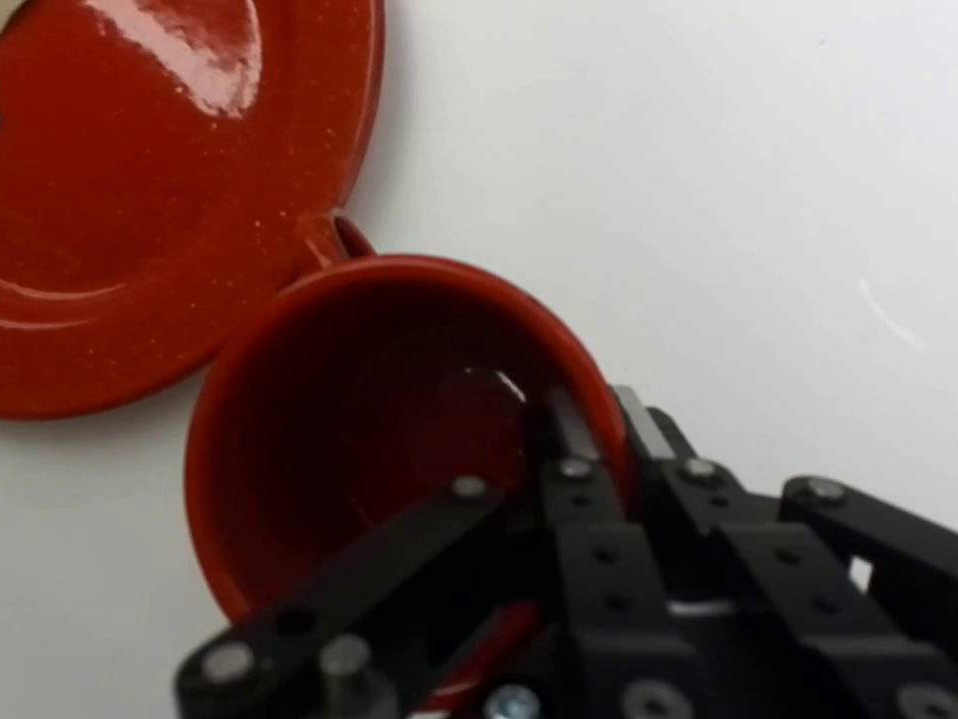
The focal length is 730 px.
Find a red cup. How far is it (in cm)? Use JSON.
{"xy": [375, 380], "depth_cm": 22.1}
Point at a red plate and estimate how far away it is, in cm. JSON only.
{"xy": [47, 261], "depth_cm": 27.8}
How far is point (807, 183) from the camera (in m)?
0.230
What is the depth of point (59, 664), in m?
0.271
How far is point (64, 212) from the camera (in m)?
0.278
